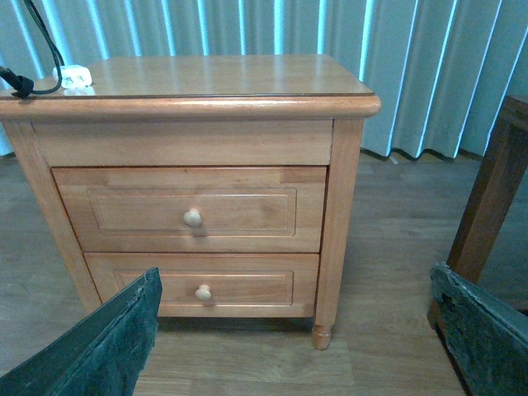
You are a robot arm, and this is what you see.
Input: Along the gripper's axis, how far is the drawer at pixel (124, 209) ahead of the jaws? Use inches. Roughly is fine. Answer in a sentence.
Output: Projected onto the approach axis, the distance from the fingertips to the drawer at pixel (124, 209) comes to 13 in.
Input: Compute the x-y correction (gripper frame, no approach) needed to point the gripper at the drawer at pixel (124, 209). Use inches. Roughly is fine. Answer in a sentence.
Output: In the gripper frame, pointing the fingers straight at the drawer at pixel (124, 209) calls for a shift of 8 in left and 7 in down.
